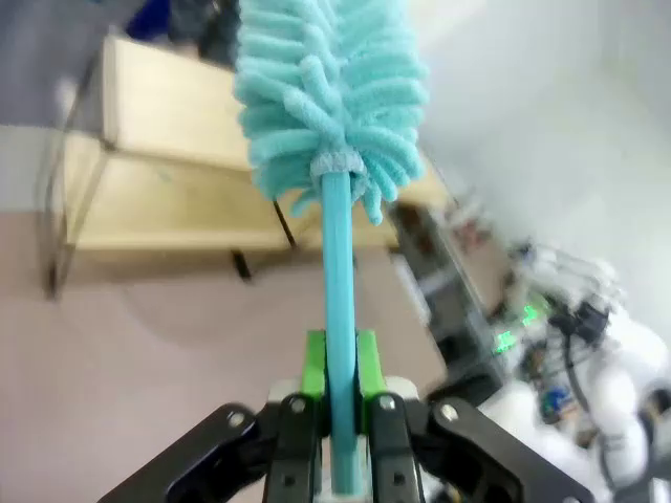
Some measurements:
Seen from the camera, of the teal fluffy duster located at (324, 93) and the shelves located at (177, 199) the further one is the shelves.
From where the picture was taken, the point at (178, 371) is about 57.9 centimetres away.
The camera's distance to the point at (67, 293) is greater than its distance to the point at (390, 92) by 37.6 centimetres.
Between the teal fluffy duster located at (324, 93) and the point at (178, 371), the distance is 58.3 centimetres.
